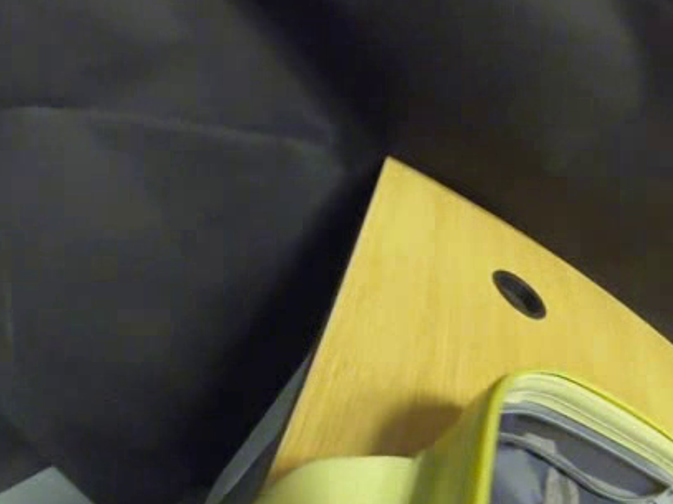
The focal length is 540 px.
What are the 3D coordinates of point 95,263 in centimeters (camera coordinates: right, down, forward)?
(-27.0, 0.6, 55.8)

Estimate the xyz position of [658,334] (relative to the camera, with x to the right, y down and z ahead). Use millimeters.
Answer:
(423, 85, 590)

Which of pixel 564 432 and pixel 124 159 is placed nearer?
pixel 564 432

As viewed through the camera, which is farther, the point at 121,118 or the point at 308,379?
the point at 121,118

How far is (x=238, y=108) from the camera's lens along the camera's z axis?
0.527 meters

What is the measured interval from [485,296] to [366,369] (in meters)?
0.197

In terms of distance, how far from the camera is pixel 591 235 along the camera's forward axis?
1.805ft

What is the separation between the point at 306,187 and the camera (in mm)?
600

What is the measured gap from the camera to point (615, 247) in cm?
54.4

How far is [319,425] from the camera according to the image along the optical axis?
0.798 feet

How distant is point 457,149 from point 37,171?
1.415 ft

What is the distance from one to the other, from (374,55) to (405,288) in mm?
265

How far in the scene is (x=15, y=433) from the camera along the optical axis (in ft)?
2.183

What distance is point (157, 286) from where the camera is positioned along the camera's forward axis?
0.606 meters

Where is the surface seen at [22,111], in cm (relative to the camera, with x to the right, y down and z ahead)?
(-29.1, -17.9, 44.5)

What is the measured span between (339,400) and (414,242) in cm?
23.9

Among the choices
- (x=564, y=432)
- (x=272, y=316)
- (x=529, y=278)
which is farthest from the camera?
(x=272, y=316)

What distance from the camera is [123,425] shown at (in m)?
0.699

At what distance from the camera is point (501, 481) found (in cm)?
22.6

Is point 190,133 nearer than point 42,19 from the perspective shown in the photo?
No

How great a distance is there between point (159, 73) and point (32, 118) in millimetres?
135

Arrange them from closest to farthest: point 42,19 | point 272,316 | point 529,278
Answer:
1. point 42,19
2. point 529,278
3. point 272,316

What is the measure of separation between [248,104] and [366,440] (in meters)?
0.407
